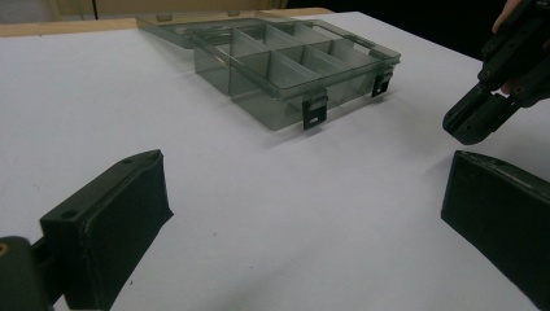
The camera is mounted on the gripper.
How far does the camera sit from the spot at x=498, y=122?
~0.197 metres.
Compute the depth of the spot at x=134, y=280 in camera coordinates.
~0.136 metres.
How far away from the viewer does the spot at x=200, y=166 sit?
~0.199 metres.
